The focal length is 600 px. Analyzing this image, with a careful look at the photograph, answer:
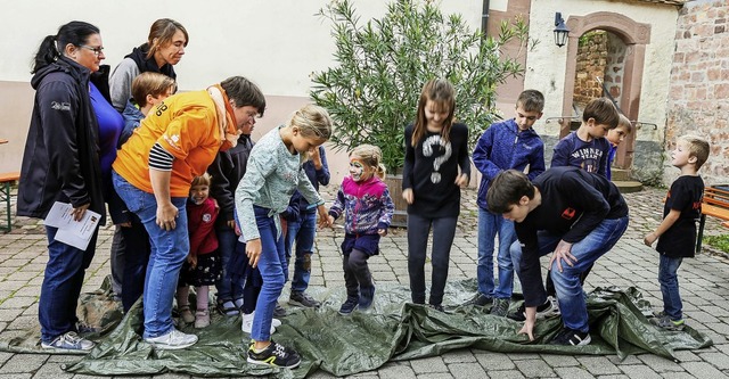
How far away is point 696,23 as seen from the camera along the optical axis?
10812mm

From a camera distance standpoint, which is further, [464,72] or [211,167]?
[464,72]

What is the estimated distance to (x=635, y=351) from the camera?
3.64m

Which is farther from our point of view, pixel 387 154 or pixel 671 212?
pixel 387 154

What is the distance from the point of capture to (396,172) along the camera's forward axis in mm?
6836

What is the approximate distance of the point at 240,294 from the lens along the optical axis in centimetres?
412

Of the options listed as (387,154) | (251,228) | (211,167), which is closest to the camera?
(251,228)

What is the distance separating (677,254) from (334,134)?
154 inches

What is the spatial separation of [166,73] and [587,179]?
289 cm

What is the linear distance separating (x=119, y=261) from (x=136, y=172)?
3.07ft

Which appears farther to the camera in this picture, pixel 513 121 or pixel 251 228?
pixel 513 121

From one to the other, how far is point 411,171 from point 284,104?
246 inches

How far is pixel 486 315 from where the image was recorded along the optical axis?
4020 millimetres

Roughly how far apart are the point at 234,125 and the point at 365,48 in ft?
11.9

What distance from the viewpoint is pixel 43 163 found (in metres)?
3.16

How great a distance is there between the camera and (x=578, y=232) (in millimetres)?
3537

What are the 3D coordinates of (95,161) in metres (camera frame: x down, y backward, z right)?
(-0.15, -3.25, -1.46)

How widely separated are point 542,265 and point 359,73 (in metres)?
2.83

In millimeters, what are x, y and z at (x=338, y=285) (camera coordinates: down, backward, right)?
(777, -4855, -208)

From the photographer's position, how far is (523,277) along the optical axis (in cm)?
369

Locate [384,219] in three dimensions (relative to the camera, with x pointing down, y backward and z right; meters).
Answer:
(0.20, -4.04, 0.13)

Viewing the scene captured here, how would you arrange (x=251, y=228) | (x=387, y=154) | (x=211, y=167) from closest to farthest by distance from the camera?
(x=251, y=228), (x=211, y=167), (x=387, y=154)

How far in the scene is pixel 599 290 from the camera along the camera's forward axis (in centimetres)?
462
